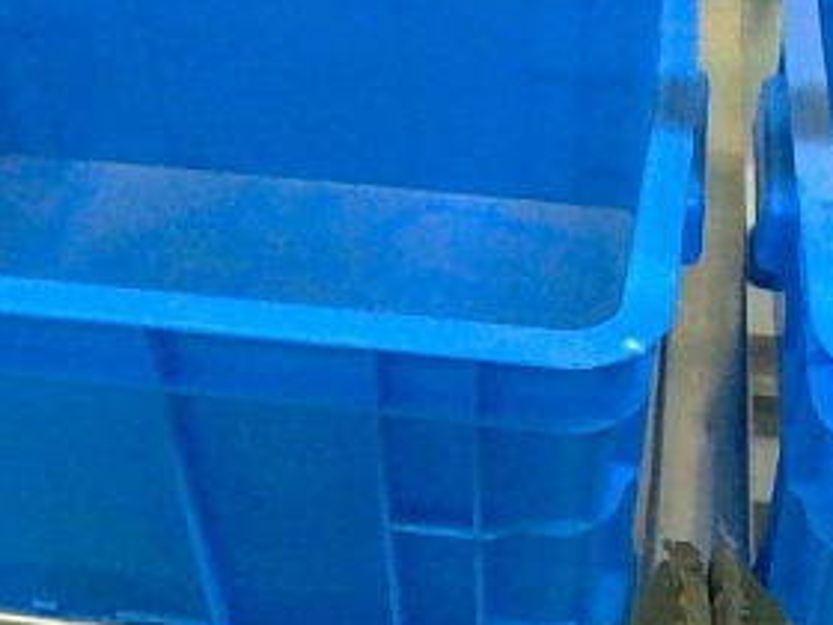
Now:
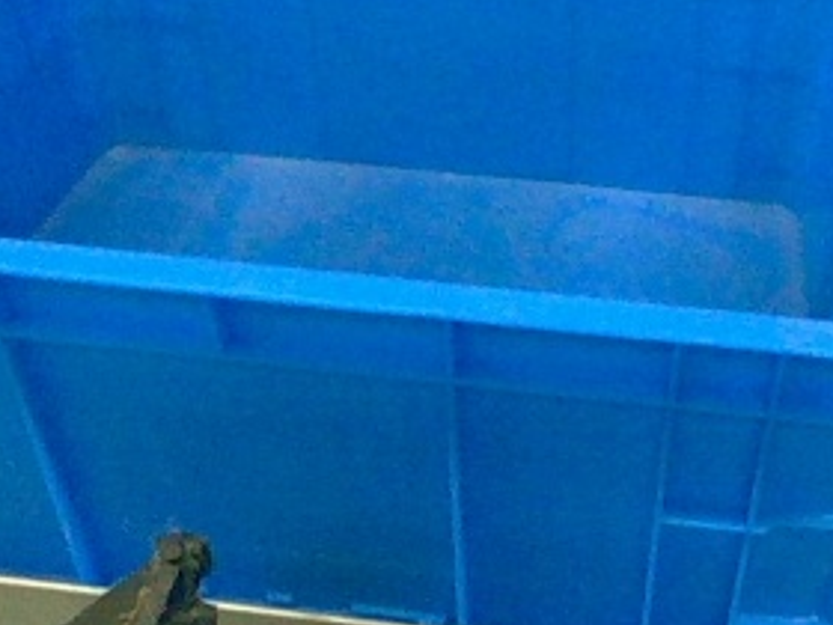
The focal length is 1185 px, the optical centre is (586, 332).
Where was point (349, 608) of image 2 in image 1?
[113, 616]
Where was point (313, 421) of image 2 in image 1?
[37, 428]
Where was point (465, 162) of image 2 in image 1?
[310, 167]
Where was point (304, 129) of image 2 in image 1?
[149, 135]
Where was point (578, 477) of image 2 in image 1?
[304, 484]
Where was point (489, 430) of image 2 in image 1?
[208, 436]
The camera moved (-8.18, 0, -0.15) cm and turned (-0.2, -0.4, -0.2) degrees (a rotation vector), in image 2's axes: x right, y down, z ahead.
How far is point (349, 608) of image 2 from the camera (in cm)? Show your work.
In image 1: (113, 616)
Lens distortion: small
Without the rotation = (113, 616) rotated by (0.2, 0.4, 0.2) degrees = (122, 609)
Disparity in x = 122 − 349 = -227 px
Pixels from centre = 122 − 586 = -464 px
Depth = (focal length × move right − pixels from centre × move ahead) ÷ disparity = (1185 × (-8.18) − (-464) × (-0.15)) ÷ (-227) = (-9693.3 − 69.6) ÷ (-227) = -9762.9 ÷ (-227) = 43.0 cm
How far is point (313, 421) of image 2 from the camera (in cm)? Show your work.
In image 1: (37, 428)
Lens distortion: small
Without the rotation = (37, 428) rotated by (0.2, 0.4, 0.2) degrees = (47, 422)
Disparity in x = 47 − 313 = -266 px
Pixels from centre = 47 − 586 = -539 px
Depth = (focal length × move right − pixels from centre × move ahead) ÷ disparity = (1185 × (-8.18) − (-539) × (-0.15)) ÷ (-266) = (-9693.3 − 80.85) ÷ (-266) = -9774.15 ÷ (-266) = 36.7 cm
